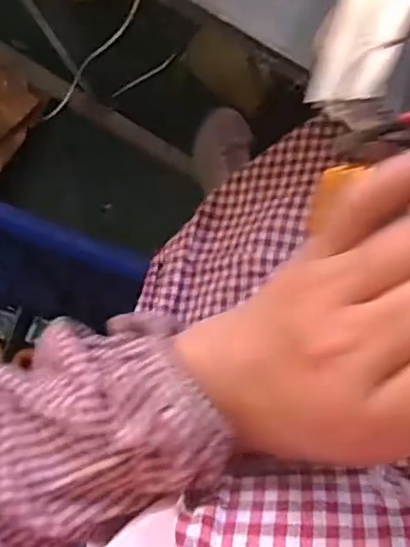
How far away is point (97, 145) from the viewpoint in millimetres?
1112

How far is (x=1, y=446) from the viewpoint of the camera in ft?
0.833

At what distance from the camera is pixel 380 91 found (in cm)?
19.5

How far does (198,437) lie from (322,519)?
2.08 inches

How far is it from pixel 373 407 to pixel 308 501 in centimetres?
7.7

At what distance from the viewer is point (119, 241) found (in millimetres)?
1163

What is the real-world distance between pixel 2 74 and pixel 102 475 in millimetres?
980

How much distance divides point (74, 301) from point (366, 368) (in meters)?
0.958

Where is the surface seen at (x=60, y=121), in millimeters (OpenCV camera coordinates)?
(-259, -272, 1094)

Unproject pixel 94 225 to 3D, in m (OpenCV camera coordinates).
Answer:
(-0.211, -0.090, 1.156)

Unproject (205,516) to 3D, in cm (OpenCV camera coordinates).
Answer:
(0.0, 8.5, 20.6)

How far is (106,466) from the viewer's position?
237 millimetres

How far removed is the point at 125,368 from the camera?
0.239m

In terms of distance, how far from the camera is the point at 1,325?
93.8 cm

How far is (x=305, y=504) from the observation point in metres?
0.212

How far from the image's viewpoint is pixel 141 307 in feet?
1.519
